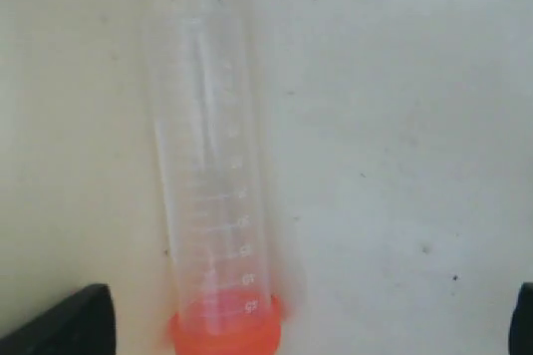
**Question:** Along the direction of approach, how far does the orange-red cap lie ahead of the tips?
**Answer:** approx. 0.8 cm

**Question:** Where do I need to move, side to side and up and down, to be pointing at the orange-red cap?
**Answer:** left: 2.1 cm, then down: 1.6 cm

